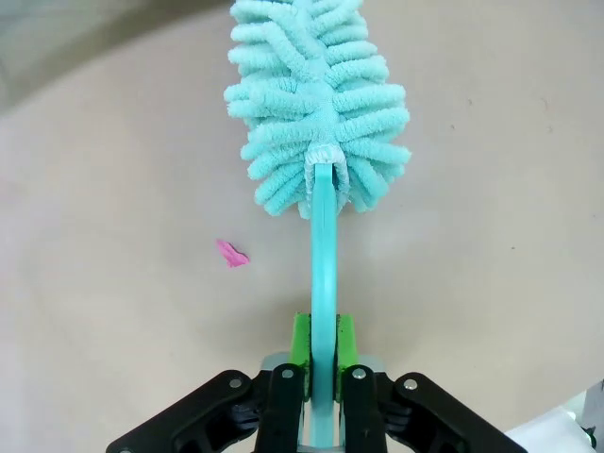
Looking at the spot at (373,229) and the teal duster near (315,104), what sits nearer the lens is the teal duster near (315,104).
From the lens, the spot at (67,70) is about 0.230m away.
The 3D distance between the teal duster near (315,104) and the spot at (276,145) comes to 0.023m.
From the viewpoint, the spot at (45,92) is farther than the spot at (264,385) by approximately 0.127m.
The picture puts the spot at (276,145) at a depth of 0.132m.
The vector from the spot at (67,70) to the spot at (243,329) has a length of 0.276m.
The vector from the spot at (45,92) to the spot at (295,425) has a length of 0.333m.
